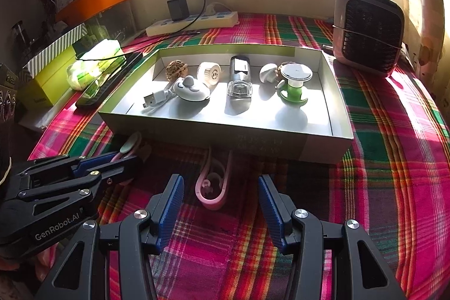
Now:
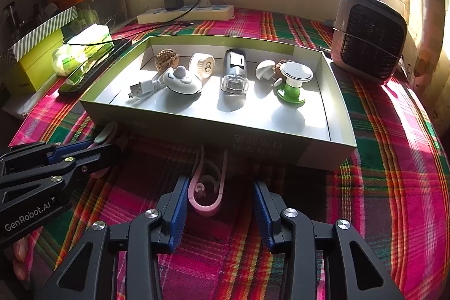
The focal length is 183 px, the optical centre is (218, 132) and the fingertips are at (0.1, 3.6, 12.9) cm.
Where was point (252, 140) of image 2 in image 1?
[254, 139]
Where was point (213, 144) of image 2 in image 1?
[221, 145]
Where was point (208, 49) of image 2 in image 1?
[213, 57]
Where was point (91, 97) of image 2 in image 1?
[108, 109]
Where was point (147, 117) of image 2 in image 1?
[161, 124]
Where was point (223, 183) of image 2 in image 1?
[226, 179]
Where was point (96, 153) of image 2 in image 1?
[120, 166]
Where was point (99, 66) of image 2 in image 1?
[113, 79]
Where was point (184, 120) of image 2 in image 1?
[194, 125]
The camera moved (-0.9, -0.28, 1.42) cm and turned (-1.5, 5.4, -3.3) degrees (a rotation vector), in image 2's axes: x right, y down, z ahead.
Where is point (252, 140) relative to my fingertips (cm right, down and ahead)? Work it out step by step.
Same point in image 1: (254, 139)
Lens distortion: small
Without the rotation = (254, 139) rotated by (1.5, -5.4, 3.3) degrees = (236, 136)
Disparity in x = 236 − 252 = -16 px
Pixels from centre = 236 − 218 = 18 px
Depth = (focal length × move right − pixels from centre × move ahead) ÷ disparity = (183 × (-0.9) − 18 × 1.42) ÷ (-16) = (-164.7 − 25.56) ÷ (-16) = -190.26 ÷ (-16) = 11.9 cm
Right of the camera = (x − centre x) × depth ÷ focal length = (252 − 218) × 11.9 ÷ 183 = 2.2 cm
Down from the camera = (y − centre y) × depth ÷ focal length = (140 − 132) × 11.9 ÷ 183 = 0.5 cm
Offset = (right, down, depth) − fingertips = (2.2, 0.5, 11.9) − (0.1, 3.6, 12.9) = (2.1, -3.1, -1.0) cm
Would the fingertips close on that exact spot? no
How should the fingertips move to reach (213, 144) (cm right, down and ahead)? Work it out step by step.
Same point in image 1: (221, 145)
Lens distortion: small
Without the rotation = (221, 145) rotated by (1.5, -5.4, 3.3) degrees = (203, 140)
Disparity in x = 203 − 213 = -10 px
Pixels from centre = 203 − 218 = -15 px
Depth = (focal length × move right − pixels from centre × move ahead) ÷ disparity = (183 × (-0.9) − (-15) × 1.42) ÷ (-10) = (-164.7 − (-21.3)) ÷ (-10) = -143.4 ÷ (-10) = 14.3 cm
Right of the camera = (x − centre x) × depth ÷ focal length = (213 − 218) × 14.3 ÷ 183 = -0.4 cm
Down from the camera = (y − centre y) × depth ÷ focal length = (144 − 132) × 14.3 ÷ 183 = 0.9 cm
Offset = (right, down, depth) − fingertips = (-0.4, 0.9, 14.3) − (0.1, 3.6, 12.9) = (-0.5, -2.7, 1.4) cm
Would the fingertips close on that exact spot? no
